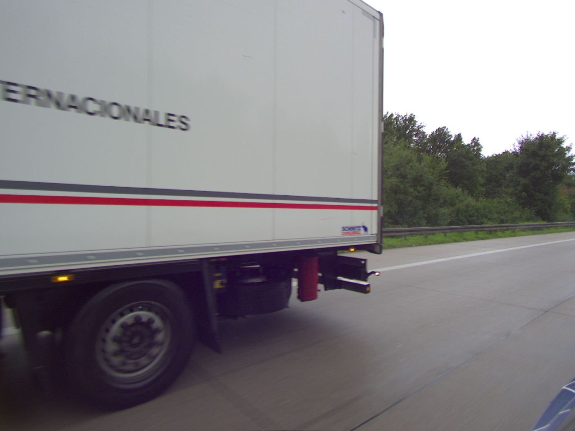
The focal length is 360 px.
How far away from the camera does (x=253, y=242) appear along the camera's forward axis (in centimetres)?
314

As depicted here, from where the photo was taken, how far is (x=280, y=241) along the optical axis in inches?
132

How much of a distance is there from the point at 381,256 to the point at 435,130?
69.7m

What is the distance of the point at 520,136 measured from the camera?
4148 cm

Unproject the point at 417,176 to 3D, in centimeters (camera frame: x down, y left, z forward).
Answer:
(-278, -961, 2640)

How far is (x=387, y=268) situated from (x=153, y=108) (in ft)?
25.8

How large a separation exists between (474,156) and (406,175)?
5824cm

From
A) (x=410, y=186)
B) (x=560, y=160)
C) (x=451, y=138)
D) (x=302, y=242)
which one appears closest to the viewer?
(x=302, y=242)

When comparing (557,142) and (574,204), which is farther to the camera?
(574,204)

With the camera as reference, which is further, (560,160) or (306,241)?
(560,160)

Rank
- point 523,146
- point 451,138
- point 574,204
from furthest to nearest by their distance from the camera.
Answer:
point 451,138
point 574,204
point 523,146

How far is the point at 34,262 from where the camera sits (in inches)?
86.0

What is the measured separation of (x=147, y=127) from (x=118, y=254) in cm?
94

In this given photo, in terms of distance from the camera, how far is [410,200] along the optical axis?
1013 inches

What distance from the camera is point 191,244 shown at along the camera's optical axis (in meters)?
2.79

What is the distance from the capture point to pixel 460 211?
29663 millimetres

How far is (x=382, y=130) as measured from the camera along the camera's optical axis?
4.67 m

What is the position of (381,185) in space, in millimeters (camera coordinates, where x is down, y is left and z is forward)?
(-1978, -6474, 24608)

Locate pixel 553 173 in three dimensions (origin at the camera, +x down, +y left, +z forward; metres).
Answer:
(-4.32, -28.33, 37.90)

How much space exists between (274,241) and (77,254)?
1608mm

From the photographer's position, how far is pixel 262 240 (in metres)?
3.26

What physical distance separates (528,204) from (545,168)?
4015mm

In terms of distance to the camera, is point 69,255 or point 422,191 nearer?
point 69,255
